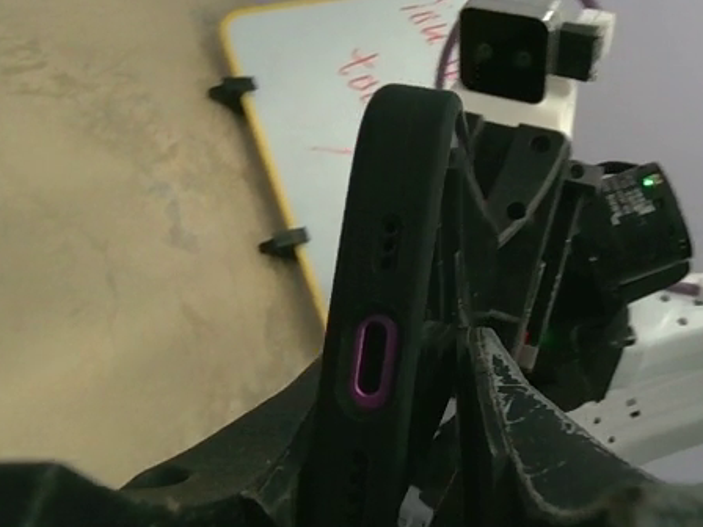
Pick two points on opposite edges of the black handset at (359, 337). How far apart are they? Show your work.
Real size ≈ 1.2 cm
Opposite edges: (326, 332), (421, 347)
Apparent size = √((421 − 326)² + (347 − 332)²) = 96 px
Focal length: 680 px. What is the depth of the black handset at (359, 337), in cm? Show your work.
Depth = focal length × real size / apparent size = 680 × 1.2 / 96 = 8.5 cm
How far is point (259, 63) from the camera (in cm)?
62.3
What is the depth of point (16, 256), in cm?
33.7
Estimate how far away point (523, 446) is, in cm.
8.2
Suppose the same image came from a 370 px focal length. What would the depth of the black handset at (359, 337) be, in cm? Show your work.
Depth = focal length × real size / apparent size = 370 × 1.2 / 96 = 4.6 cm
